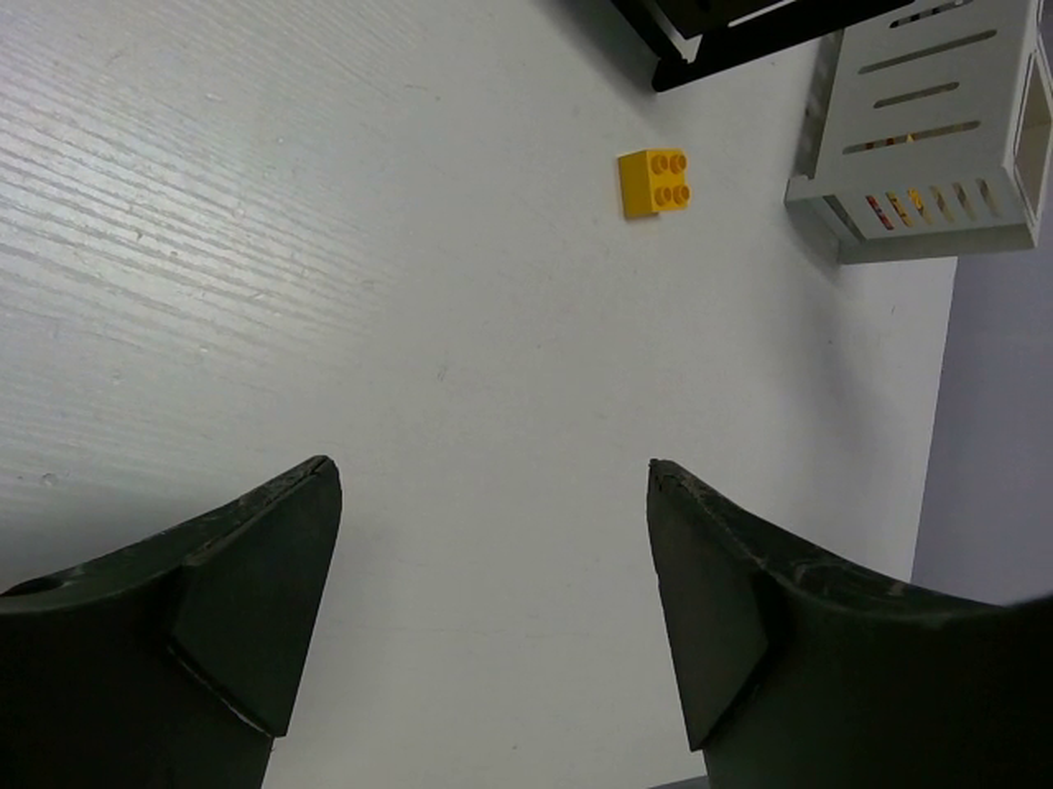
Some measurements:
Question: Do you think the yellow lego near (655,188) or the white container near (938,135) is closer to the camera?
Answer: yellow lego

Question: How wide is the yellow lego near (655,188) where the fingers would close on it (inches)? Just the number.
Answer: 1.4

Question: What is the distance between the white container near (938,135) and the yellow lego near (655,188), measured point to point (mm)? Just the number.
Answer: 206

